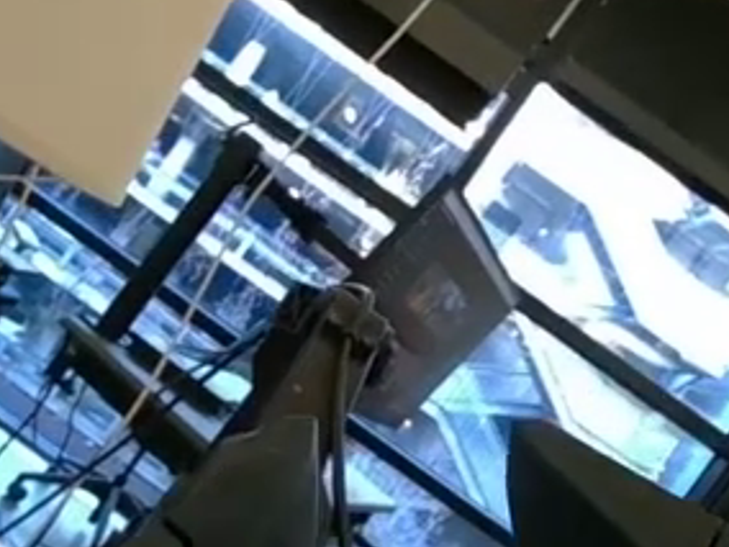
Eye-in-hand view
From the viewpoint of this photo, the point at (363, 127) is 352 cm away.
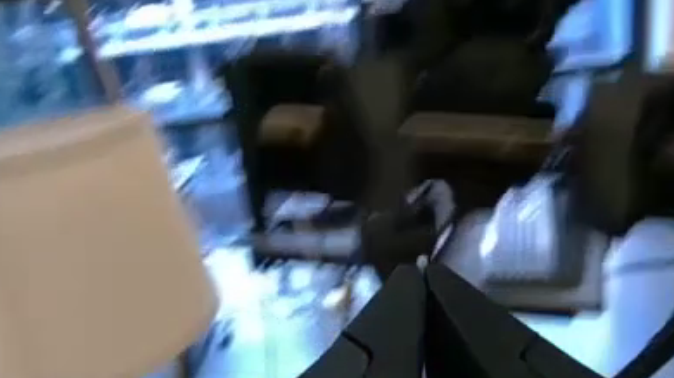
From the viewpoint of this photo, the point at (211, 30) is 324 cm away.
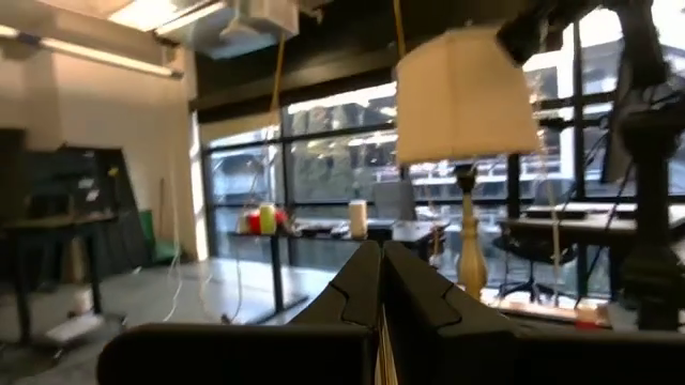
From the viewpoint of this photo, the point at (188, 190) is 489 cm away.
